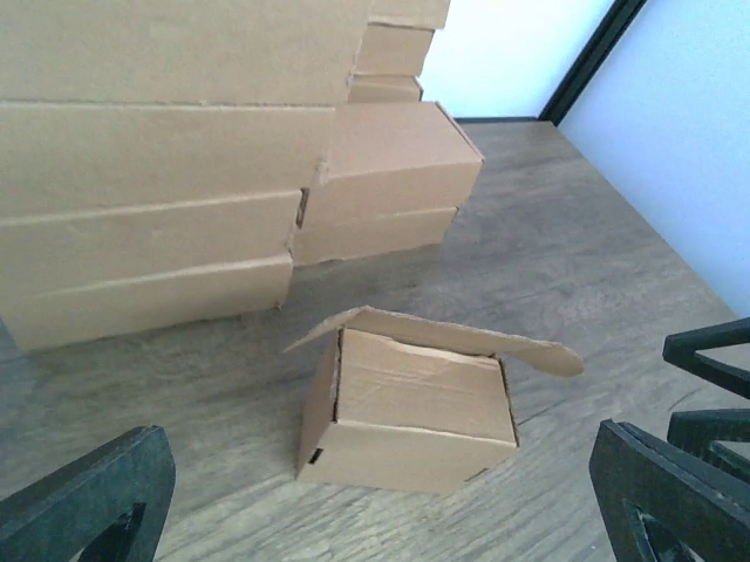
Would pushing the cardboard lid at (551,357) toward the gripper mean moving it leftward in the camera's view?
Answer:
yes
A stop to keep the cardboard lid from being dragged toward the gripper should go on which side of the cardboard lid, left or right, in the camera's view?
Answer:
left
